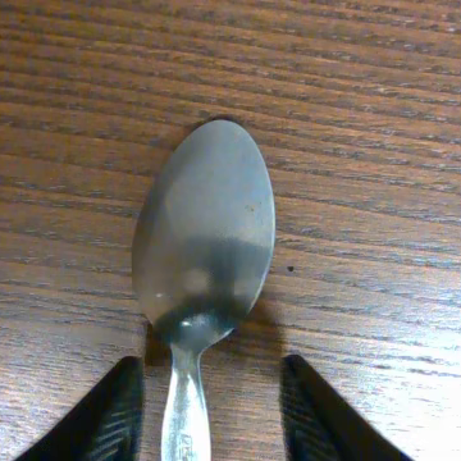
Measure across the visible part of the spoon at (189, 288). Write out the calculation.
True size ≈ 2.8 cm
Endpoints: (133, 271), (252, 308)
Apparent size = √((252 − 133)² + (308 − 271)²) = 125 px
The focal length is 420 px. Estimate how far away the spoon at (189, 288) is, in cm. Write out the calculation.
Depth = focal length × true size ÷ apparent size = 420 × 2.8 ÷ 125 = 9.4 cm
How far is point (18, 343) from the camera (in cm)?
10.2
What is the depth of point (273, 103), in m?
0.084
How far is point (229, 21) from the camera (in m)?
0.081
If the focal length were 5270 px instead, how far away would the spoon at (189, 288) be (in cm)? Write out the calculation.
Depth = focal length × true size ÷ apparent size = 5270 × 2.8 ÷ 125 = 118.0 cm
